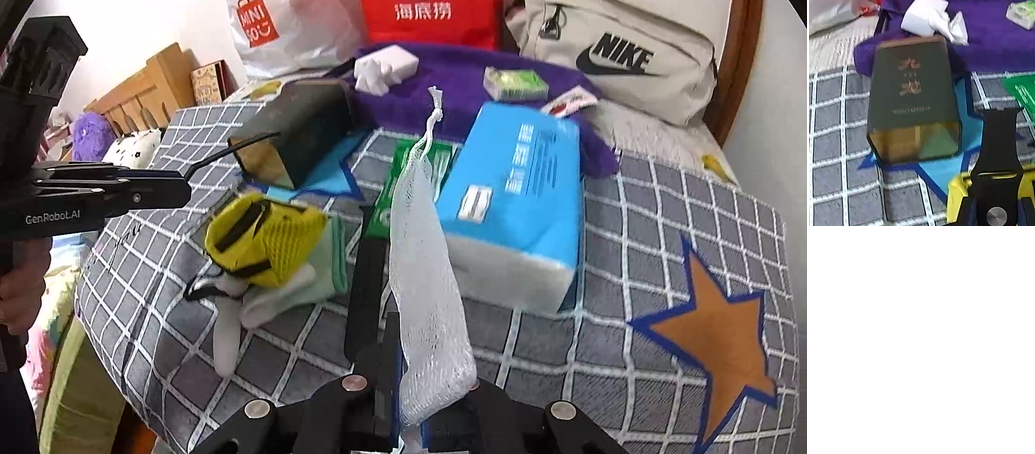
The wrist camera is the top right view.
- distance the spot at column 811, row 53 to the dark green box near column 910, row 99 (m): 0.27
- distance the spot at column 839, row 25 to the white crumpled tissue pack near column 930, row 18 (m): 0.21
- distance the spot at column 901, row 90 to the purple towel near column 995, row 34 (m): 0.22
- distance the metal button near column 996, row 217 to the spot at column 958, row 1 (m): 0.41
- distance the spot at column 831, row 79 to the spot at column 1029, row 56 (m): 0.26
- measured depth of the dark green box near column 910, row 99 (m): 0.21
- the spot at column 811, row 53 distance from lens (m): 0.39
